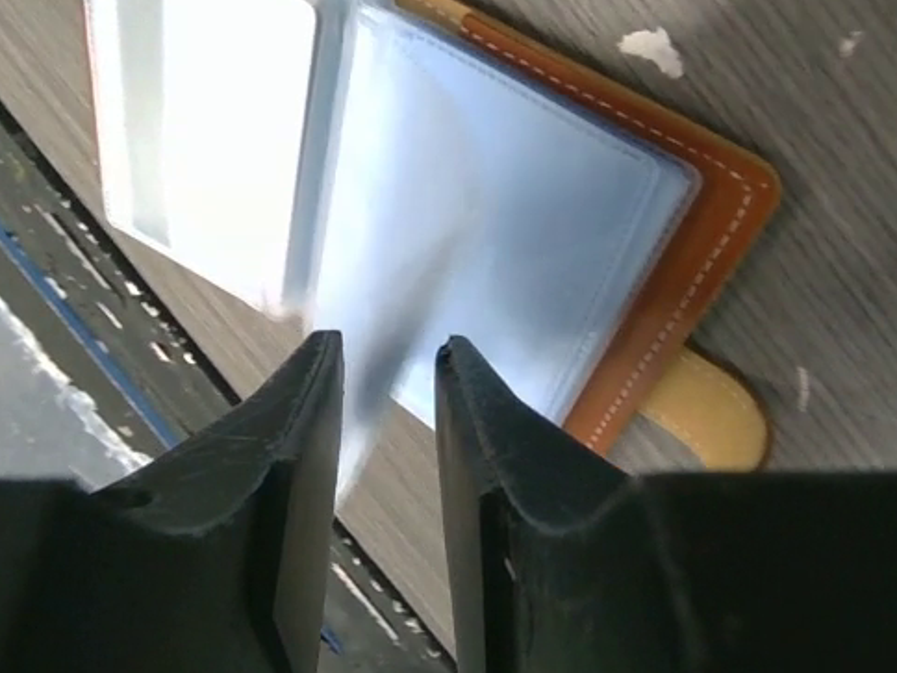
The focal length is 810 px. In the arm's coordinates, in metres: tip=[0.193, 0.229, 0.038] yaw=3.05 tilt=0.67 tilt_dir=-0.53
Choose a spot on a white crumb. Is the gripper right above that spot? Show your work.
White crumb: pixel (647, 43)
Where the gripper would land: (446, 291)
Gap right in the picture ≈ 0.030 m
Gap up in the picture ≈ 0.056 m
Picture right, in the arm's axes = (cos(yaw), sin(yaw)) = (cos(3.05), sin(3.05)) = (-0.996, 0.091)
Picture up, in the arm's axes = (-sin(yaw), cos(yaw)) = (-0.091, -0.996)
Move = gap right × picture right + gap up × picture up = 0.030 × (-0.996, 0.091) + 0.056 × (-0.091, -0.996) = (-0.035, -0.053) m
Goal = tip + move = (0.193, 0.229) + (-0.035, -0.053) = (0.158, 0.176) m
Length of the move = √((-0.035)² + (-0.053)²) = 0.064 m
Lined up (within 0.02 m)? 0.064 ≥ 0.02, so no
